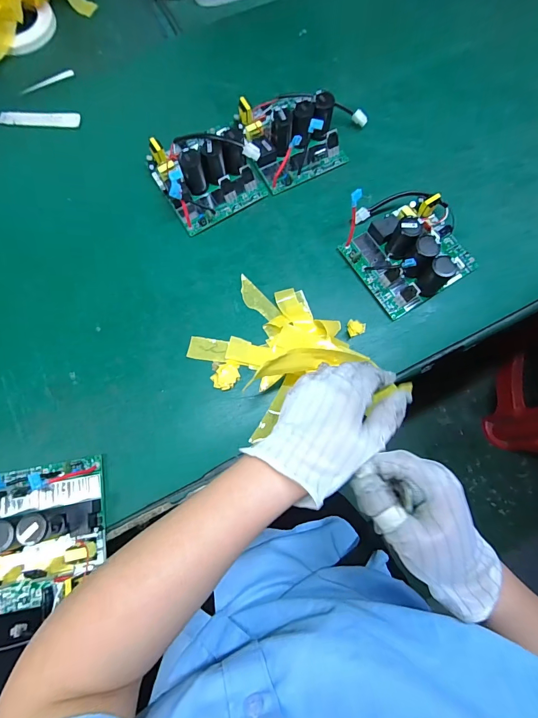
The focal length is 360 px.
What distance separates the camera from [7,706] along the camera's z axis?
218 millimetres

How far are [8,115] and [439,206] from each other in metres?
0.63

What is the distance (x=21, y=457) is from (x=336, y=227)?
1.578 ft

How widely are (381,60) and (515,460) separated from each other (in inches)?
43.75

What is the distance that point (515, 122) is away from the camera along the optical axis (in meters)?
0.54

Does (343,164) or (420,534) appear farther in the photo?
(343,164)

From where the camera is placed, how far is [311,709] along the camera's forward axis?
0.21 m

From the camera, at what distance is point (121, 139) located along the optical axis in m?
0.52

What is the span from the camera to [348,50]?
1.857 ft

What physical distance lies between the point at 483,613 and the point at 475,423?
1.01 meters

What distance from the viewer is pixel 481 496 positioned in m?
1.08

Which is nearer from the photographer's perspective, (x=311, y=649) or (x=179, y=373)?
(x=311, y=649)

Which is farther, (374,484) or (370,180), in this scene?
(370,180)

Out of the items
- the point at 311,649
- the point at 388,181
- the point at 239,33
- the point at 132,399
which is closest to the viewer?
the point at 311,649

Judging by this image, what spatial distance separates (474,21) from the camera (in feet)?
1.98

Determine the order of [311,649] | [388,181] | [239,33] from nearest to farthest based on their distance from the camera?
[311,649], [388,181], [239,33]

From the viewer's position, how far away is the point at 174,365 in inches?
17.25

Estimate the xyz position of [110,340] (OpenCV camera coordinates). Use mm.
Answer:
(-198, -23, 449)

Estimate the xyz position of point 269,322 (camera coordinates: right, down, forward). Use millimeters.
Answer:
(1, -45, 444)

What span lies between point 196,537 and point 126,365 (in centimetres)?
25.4

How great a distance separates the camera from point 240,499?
259 mm

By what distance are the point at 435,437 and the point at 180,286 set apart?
96.1cm

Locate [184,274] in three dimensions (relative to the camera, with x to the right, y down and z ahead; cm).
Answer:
(-11.0, -11.0, 46.9)
